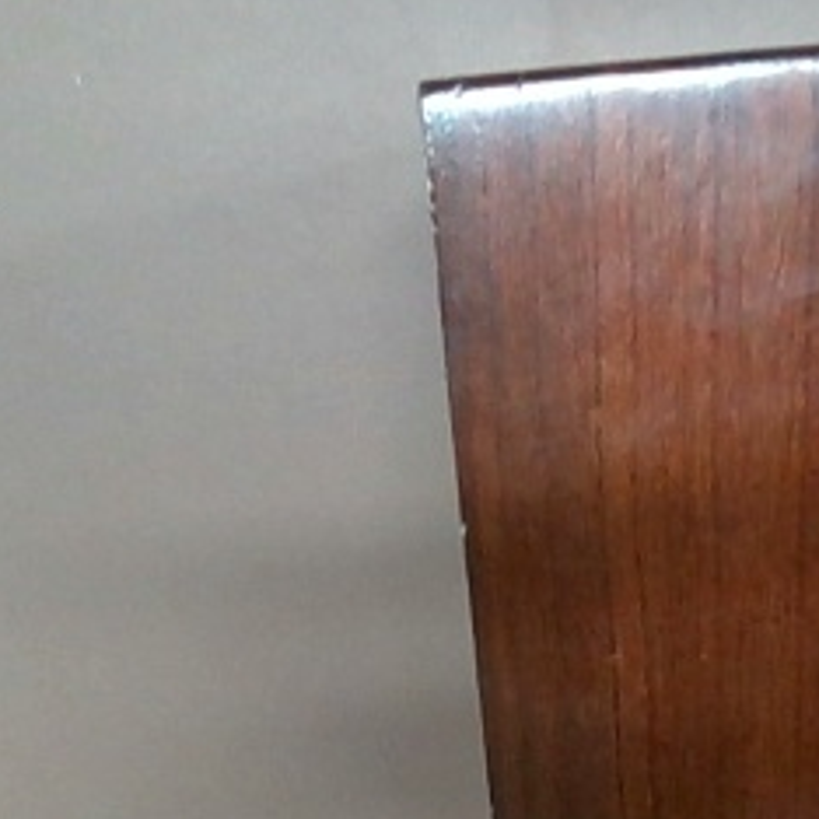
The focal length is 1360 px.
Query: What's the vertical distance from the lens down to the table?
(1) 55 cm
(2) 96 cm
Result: (1) 55 cm
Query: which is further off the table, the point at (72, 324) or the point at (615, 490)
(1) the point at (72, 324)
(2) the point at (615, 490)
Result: (2) the point at (615, 490)
